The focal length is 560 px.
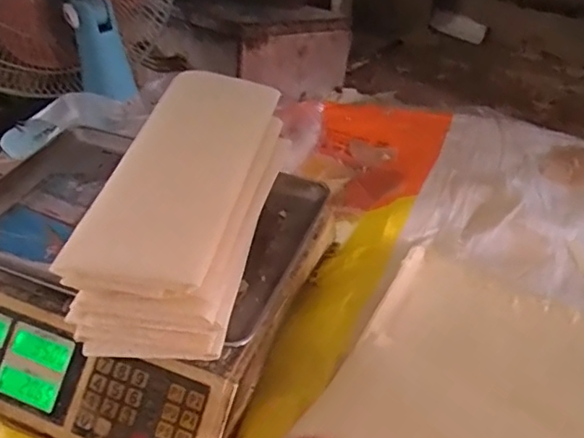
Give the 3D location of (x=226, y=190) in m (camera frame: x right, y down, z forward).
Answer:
(-0.054, -0.023, 0.458)

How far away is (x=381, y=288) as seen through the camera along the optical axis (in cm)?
58.5

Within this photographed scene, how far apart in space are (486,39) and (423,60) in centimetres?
21.7

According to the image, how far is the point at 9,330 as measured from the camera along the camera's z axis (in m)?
0.50

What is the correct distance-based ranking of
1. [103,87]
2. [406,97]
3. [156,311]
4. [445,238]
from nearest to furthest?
[156,311]
[445,238]
[103,87]
[406,97]

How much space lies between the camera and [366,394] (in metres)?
0.48

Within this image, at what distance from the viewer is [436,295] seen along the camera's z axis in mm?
593

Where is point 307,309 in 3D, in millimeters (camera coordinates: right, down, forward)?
(16, 93, 572)

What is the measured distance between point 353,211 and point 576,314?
27.8cm

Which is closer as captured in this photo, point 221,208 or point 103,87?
point 221,208

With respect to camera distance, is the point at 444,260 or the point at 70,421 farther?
the point at 444,260

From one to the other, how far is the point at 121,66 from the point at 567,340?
0.64 m

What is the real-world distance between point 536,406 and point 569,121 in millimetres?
677

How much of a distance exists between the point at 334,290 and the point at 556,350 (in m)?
0.23

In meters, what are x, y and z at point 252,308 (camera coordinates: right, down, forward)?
(-0.034, 0.078, 0.485)

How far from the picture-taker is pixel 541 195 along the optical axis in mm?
717

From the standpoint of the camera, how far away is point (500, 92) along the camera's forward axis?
107.6 cm

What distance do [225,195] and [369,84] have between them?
70.7cm

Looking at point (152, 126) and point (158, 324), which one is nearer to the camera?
point (158, 324)

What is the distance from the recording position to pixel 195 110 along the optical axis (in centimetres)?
52.5

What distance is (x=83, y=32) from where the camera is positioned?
0.71 metres

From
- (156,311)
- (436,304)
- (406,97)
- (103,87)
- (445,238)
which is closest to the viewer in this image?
(156,311)

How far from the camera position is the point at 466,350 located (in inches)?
21.44
